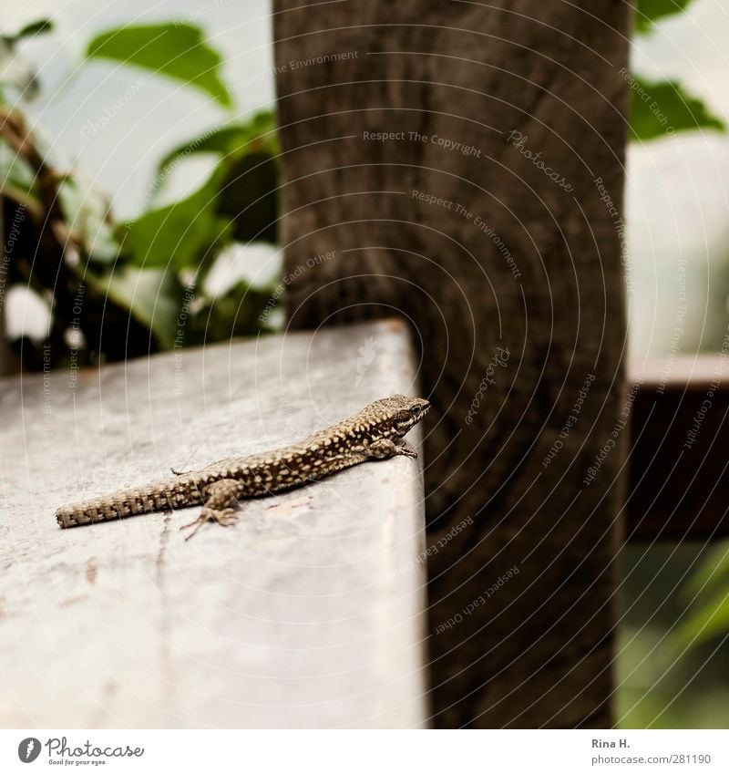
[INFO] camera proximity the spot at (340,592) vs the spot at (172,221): the spot at (340,592)
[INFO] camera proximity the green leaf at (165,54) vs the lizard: the lizard
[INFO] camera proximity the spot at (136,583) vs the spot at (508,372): the spot at (136,583)
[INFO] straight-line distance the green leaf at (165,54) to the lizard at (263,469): 195mm
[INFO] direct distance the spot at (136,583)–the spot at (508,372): 137mm
